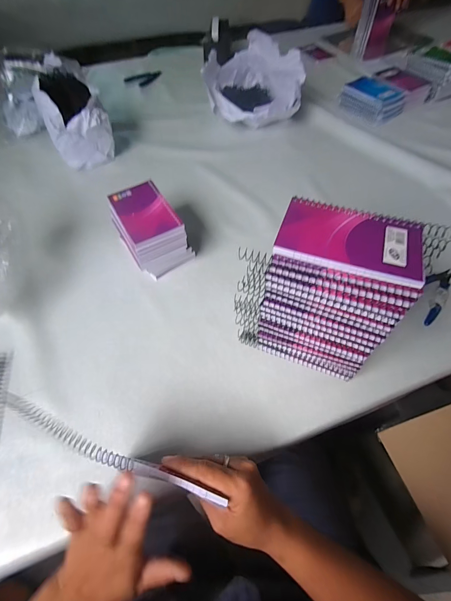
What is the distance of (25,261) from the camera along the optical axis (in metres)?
0.498

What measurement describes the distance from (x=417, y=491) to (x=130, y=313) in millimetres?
519

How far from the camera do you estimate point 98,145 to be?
25.87 inches

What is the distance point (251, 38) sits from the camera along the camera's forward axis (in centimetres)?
76.3

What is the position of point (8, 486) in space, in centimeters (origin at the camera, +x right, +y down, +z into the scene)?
(-24.6, 21.2, 34.4)

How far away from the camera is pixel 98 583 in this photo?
0.268 metres

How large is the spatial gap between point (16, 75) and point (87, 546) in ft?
3.076

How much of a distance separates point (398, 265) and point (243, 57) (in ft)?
2.677

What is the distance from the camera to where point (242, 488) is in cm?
27.5

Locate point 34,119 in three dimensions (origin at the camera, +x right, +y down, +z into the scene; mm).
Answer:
(-463, -438, 734)

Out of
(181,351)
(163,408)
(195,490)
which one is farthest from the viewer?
(181,351)

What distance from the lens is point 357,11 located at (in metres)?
1.062

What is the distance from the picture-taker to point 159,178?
2.245 ft

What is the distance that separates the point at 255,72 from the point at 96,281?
2.381 ft

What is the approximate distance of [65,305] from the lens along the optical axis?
0.475m

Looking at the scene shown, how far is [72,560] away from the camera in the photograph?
276 millimetres

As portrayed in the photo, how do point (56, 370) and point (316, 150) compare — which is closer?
point (56, 370)

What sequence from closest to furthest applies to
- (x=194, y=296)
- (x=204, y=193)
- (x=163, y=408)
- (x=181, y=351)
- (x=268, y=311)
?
(x=268, y=311) < (x=163, y=408) < (x=181, y=351) < (x=194, y=296) < (x=204, y=193)

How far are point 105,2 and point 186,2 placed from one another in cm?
45.7

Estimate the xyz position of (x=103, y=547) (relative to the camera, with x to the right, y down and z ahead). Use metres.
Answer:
(-0.103, 0.210, 0.258)

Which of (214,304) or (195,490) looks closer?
(195,490)

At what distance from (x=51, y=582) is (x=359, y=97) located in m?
1.032

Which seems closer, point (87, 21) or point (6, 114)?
point (6, 114)
